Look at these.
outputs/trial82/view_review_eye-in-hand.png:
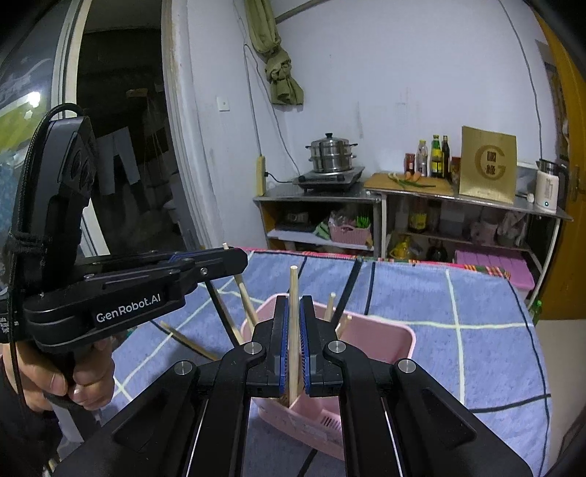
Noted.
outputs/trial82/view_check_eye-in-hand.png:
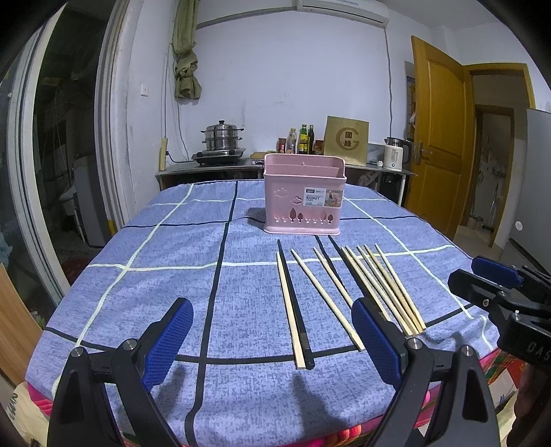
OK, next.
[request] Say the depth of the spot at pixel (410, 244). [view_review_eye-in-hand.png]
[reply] ~133 centimetres
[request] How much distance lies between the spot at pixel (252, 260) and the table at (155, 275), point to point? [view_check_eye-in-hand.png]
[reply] ~15 centimetres
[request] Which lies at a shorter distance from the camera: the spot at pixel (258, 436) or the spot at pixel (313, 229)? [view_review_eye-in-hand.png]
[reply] The spot at pixel (258, 436)
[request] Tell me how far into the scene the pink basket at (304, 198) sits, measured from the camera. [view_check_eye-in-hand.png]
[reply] ~36 centimetres
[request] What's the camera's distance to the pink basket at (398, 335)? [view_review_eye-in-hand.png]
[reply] ~17 centimetres
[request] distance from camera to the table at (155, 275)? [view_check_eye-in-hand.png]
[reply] ~27 centimetres
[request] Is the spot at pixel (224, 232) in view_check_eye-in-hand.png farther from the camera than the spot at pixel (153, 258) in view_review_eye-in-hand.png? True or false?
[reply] True
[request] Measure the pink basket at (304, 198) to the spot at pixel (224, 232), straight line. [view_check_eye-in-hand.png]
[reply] ~16 centimetres
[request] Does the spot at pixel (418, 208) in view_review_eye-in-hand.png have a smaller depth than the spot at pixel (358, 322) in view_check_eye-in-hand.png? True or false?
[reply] False
